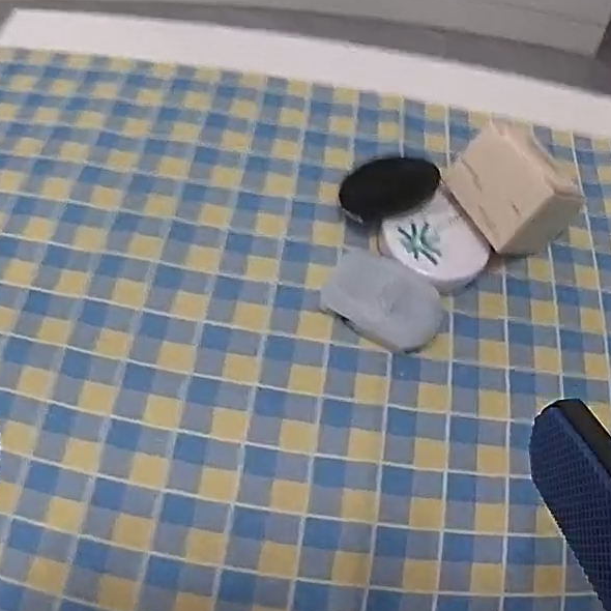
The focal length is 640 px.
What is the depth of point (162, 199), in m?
0.332
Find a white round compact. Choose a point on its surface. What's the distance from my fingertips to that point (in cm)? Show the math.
Where the fingertips would meet: pixel (260, 387), depth: about 13.1 cm
White round compact: pixel (435, 239), depth: about 30.5 cm
Forward = object depth - fingertip depth = 30.5 - 13.1 = 17.4 cm
Right of the fingertips: about 8.6 cm
Down from the fingertips: about -2.6 cm
Distance = sqrt(forward^2 + right^2 + down^2) = sqrt(17.4^2 + 8.6^2 + (-2.6)^2) = 19.6 cm
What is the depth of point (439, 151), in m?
0.365
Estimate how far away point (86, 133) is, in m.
0.358
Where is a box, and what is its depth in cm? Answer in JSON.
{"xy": [504, 183], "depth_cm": 28.9}
